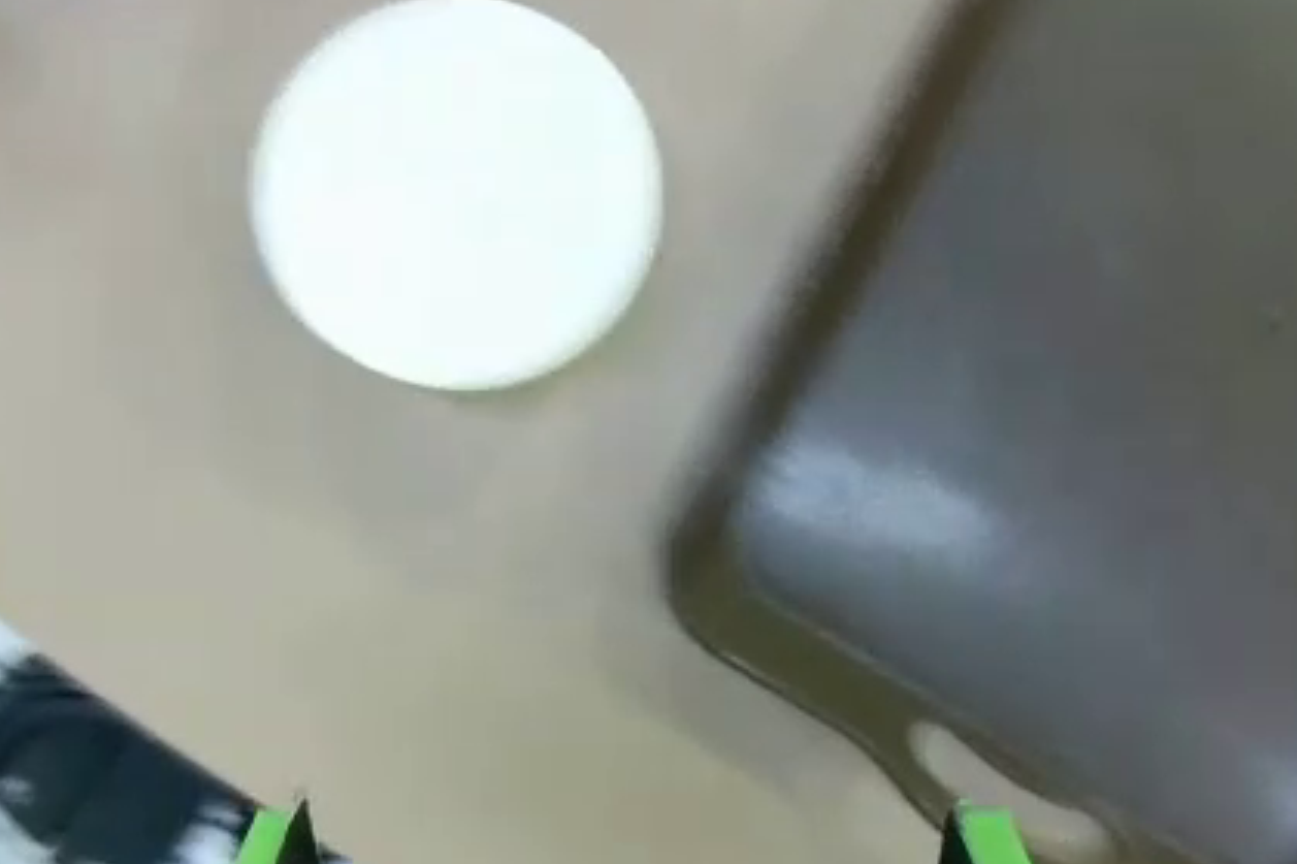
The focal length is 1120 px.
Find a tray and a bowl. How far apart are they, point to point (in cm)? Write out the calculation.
Tray: pixel (1187, 407), depth ≈ 34.2 cm
Bowl: pixel (453, 190), depth ≈ 31.7 cm
Offset in the image plane ≈ 24.7 cm
Depth offset = 34.2 - 31.7 = 2.5 cm
Straight-line distance = sqrt(offset in the image plane^2 + depth offset^2) = sqrt(24.7^2 + 2.5^2) = 24.8 cm
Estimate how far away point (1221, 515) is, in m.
0.342
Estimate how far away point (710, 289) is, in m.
0.356
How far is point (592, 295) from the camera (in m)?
0.312
